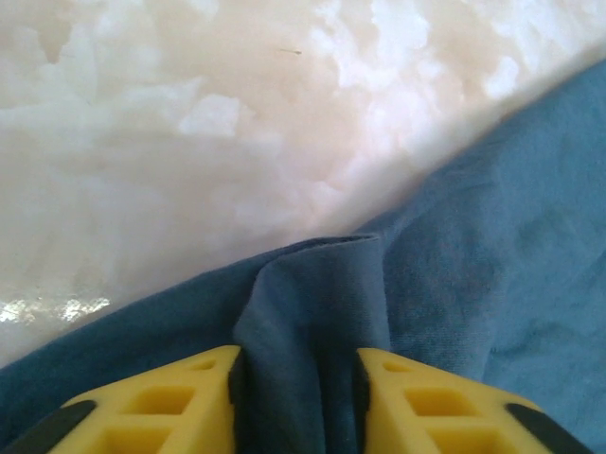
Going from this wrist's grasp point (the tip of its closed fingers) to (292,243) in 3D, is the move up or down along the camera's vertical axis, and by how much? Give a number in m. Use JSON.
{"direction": "up", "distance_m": 0.030}

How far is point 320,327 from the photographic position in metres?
0.103

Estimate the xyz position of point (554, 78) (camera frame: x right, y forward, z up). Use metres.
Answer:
(0.126, 0.180, 0.074)

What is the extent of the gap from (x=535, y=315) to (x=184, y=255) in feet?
0.465

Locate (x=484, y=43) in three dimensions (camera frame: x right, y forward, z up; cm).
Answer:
(8.4, 16.6, 8.4)

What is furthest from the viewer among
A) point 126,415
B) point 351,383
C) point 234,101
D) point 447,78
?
point 447,78

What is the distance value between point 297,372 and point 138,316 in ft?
0.153

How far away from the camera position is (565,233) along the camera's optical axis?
158 mm

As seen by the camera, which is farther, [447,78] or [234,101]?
[447,78]

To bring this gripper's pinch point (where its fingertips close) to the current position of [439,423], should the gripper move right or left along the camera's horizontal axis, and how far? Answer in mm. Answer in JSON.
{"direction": "right", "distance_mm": 22}

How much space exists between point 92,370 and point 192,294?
0.032 m

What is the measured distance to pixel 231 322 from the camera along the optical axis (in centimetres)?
11.1

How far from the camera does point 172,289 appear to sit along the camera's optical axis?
107mm

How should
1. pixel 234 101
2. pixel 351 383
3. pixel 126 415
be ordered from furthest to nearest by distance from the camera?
1. pixel 234 101
2. pixel 351 383
3. pixel 126 415

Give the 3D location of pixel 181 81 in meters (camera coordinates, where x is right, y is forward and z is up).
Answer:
(-0.037, 0.119, 0.048)

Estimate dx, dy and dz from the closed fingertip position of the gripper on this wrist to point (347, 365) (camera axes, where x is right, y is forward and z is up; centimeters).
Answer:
(1.3, 0.5, -0.2)

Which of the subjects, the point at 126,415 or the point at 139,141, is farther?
the point at 139,141

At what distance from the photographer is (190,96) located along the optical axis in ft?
0.393

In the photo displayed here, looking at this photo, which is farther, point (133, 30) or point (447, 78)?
point (447, 78)

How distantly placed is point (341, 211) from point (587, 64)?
16.3 centimetres

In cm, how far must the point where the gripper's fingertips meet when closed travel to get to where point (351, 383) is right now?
1.7

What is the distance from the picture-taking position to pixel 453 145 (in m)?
0.155

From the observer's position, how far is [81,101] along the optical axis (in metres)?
0.109

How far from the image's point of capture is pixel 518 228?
0.489 feet

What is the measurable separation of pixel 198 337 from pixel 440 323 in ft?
0.258

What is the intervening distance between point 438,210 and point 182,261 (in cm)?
9.2

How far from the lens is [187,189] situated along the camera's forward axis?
0.117 metres
